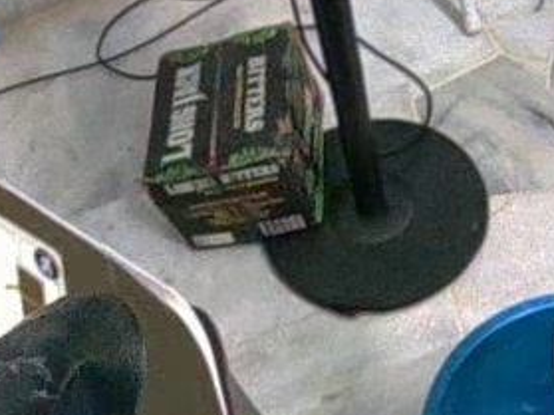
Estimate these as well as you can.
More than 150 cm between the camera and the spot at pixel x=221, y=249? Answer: No
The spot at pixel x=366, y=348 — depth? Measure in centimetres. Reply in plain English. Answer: In camera coordinates, the spot at pixel x=366, y=348 has a depth of 92.7 cm.
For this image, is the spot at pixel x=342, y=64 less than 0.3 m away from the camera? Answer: No
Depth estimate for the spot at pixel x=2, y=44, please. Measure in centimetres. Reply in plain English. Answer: Seen from the camera, the spot at pixel x=2, y=44 lies at a depth of 132.6 cm.
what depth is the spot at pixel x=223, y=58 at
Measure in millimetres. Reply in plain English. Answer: The spot at pixel x=223, y=58 sits 1022 mm from the camera.
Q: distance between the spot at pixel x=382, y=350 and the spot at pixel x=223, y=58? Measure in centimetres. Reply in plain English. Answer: The distance of the spot at pixel x=382, y=350 from the spot at pixel x=223, y=58 is about 40.7 cm.
